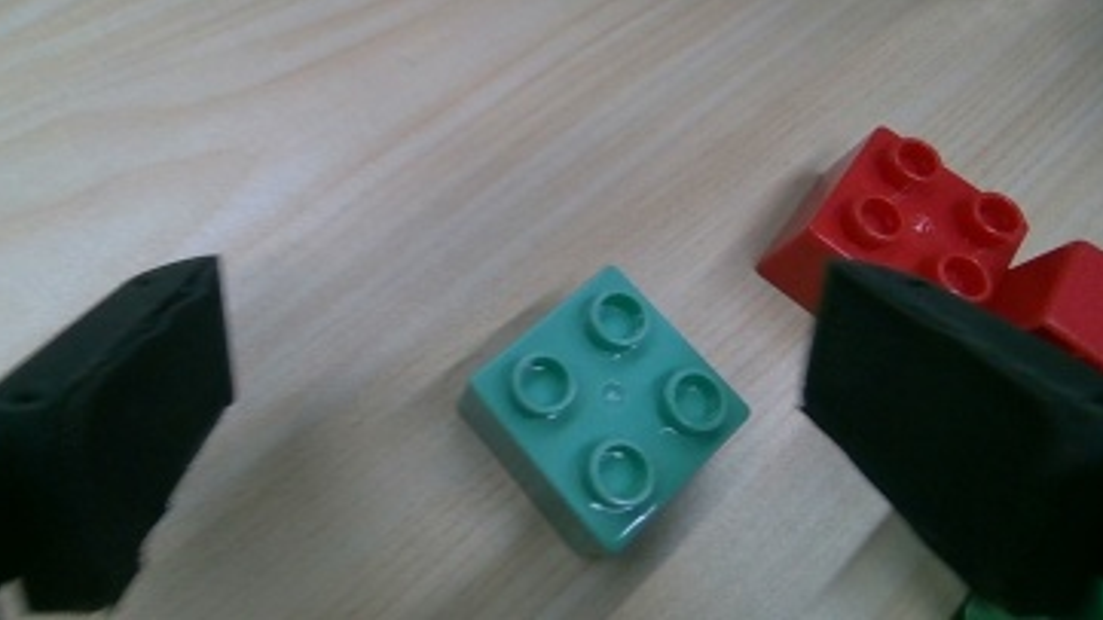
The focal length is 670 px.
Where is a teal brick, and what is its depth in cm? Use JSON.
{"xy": [603, 410], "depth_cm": 10.3}
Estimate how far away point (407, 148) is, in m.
0.136
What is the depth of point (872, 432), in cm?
7.8
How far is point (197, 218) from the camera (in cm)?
12.5
